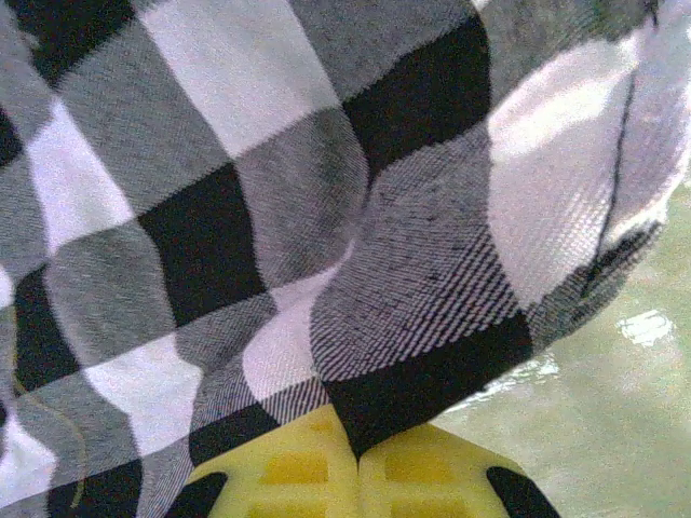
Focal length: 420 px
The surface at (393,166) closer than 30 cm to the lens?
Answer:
yes
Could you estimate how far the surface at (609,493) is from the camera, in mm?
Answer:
Looks like 123 mm.
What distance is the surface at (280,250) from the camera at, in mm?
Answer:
It's roughly 129 mm from the lens.
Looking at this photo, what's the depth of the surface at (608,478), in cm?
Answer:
Estimated at 12.2 cm.
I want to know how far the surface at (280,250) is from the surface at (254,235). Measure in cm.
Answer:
I get 0.9 cm.
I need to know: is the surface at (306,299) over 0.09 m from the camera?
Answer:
yes
